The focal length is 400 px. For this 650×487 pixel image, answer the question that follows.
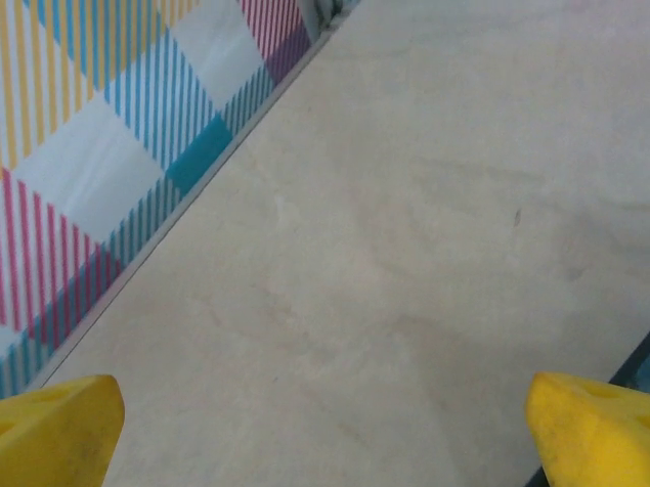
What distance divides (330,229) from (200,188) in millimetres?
145

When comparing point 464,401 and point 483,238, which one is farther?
point 483,238

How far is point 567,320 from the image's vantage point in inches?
7.05

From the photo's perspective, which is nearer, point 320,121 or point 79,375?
point 79,375

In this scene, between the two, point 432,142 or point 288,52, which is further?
point 288,52

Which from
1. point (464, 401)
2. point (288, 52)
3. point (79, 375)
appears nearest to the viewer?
point (464, 401)

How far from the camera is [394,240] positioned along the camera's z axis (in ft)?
0.77

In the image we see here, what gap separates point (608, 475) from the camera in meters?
0.07

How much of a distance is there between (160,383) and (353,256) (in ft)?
0.43

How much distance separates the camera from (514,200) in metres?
0.23

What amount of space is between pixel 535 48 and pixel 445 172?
137 millimetres

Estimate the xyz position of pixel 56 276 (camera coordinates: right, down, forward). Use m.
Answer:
(-0.215, 0.027, 0.317)

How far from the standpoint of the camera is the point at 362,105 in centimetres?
32.1

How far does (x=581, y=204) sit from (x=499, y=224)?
0.139 feet

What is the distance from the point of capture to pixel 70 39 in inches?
11.30

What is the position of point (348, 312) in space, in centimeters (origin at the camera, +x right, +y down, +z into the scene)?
(1.3, 3.7, 21.5)

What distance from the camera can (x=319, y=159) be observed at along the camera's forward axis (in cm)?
29.9

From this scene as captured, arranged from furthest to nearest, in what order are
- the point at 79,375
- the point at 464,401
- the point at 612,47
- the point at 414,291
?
the point at 612,47, the point at 79,375, the point at 414,291, the point at 464,401

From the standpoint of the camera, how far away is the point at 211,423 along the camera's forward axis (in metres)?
0.20

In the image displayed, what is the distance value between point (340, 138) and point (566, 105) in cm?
15.1

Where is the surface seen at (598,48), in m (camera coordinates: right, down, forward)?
(0.188, -0.134, 0.278)

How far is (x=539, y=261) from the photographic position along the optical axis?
0.20 meters

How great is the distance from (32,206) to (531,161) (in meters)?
0.34
